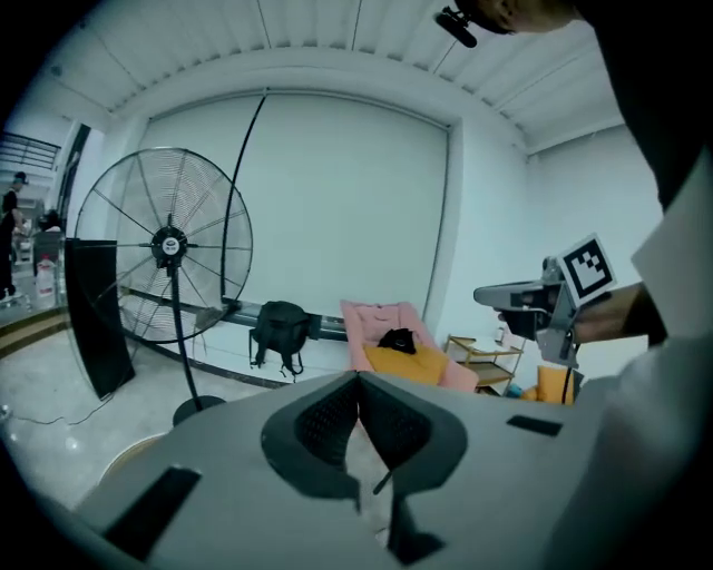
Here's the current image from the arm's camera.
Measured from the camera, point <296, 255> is 130 cm away.
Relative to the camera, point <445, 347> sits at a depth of 125 cm.
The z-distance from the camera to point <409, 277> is 144 cm.
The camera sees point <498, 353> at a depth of 98 cm.
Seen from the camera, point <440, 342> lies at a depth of 131 cm.
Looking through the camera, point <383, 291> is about 143 cm away.
